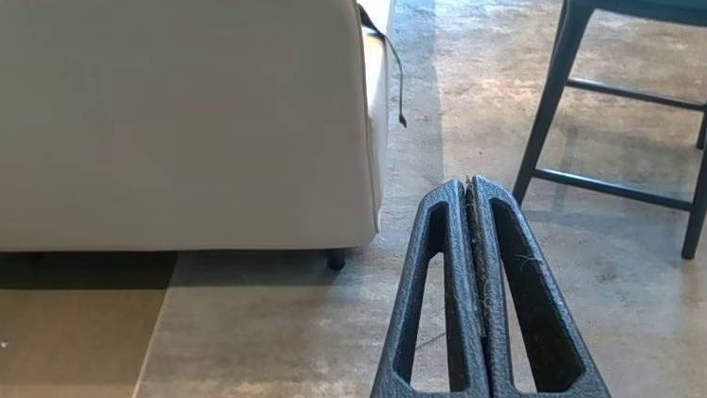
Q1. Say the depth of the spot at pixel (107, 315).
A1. 1243 mm

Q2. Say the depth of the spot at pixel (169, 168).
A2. 997 mm

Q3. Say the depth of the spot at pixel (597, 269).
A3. 1190 mm

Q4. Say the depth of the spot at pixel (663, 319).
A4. 1095 mm

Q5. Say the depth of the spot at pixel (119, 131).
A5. 948 mm

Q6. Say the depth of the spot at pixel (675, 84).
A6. 1567 mm

